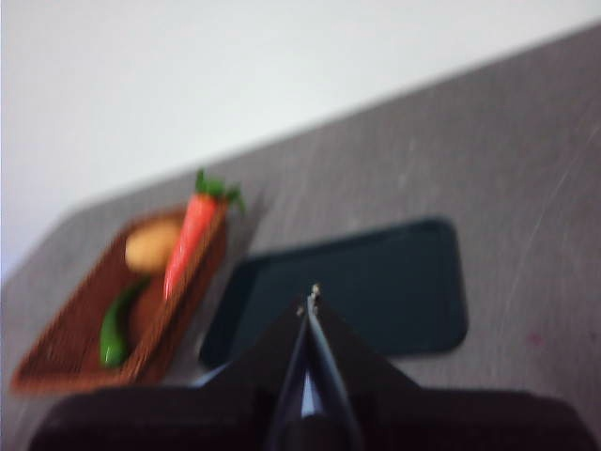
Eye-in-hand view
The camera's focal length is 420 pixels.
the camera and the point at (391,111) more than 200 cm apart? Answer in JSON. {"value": false}
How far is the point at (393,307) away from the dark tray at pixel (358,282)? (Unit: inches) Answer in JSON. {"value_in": 2.1}
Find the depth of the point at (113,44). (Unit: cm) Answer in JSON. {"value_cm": 75.8}
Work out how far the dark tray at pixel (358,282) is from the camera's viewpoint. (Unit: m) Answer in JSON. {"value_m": 0.428}
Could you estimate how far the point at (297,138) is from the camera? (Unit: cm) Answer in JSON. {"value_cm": 77.6}
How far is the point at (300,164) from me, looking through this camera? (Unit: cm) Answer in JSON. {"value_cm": 69.0}
